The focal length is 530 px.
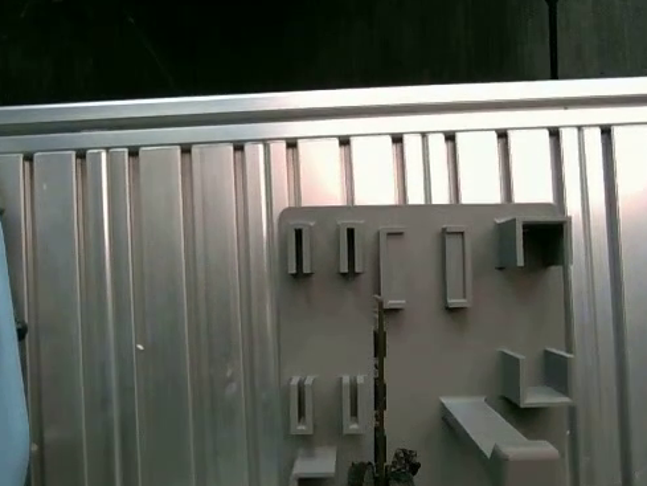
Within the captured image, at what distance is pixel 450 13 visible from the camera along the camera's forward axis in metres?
1.222

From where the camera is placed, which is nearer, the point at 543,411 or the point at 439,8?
the point at 543,411

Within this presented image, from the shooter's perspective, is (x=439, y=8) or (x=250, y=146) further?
(x=439, y=8)

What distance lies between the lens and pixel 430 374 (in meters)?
0.373

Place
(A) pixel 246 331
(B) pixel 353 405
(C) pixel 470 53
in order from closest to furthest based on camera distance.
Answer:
(B) pixel 353 405 < (A) pixel 246 331 < (C) pixel 470 53

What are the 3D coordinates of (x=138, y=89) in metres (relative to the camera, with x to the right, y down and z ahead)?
(-0.424, -0.351, 1.233)

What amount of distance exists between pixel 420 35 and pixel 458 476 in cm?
107.5

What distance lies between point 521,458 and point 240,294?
0.736ft

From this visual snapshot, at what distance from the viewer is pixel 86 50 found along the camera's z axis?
48.88 inches

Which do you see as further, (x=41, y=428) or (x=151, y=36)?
(x=151, y=36)

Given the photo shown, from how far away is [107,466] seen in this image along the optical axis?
383 millimetres

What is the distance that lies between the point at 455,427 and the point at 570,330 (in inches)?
4.74

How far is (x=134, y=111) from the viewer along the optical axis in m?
0.398

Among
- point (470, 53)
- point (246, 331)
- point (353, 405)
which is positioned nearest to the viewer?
point (353, 405)

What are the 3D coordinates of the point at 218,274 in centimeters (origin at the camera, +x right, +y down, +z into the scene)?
(-7.6, 2.4, 38.9)

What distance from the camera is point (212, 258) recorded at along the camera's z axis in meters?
0.390

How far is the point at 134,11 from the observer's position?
1240mm

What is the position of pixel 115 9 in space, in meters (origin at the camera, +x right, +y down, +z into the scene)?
(-0.477, -0.535, 1.242)

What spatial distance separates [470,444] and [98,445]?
0.880 feet

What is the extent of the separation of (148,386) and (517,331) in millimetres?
273

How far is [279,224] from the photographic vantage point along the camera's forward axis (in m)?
0.385

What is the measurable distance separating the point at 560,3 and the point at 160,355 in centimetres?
127.1

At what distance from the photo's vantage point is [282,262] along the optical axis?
38.2 centimetres
